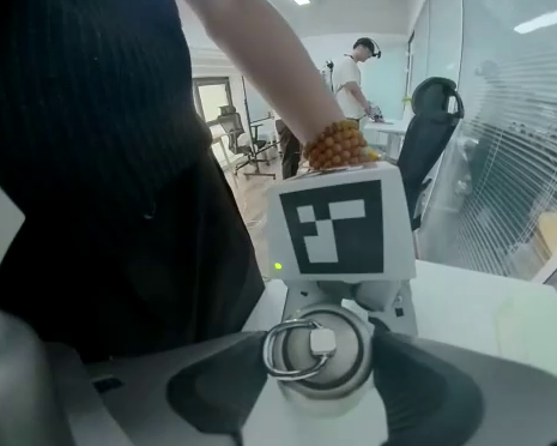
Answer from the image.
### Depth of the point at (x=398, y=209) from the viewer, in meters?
0.072

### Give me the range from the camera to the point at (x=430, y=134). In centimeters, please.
48.8

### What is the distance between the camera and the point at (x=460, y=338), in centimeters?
12.7

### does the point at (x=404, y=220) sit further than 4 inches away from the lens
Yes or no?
No.

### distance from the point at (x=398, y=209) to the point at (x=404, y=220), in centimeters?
0.6

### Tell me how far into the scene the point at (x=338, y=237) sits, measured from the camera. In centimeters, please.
8.9

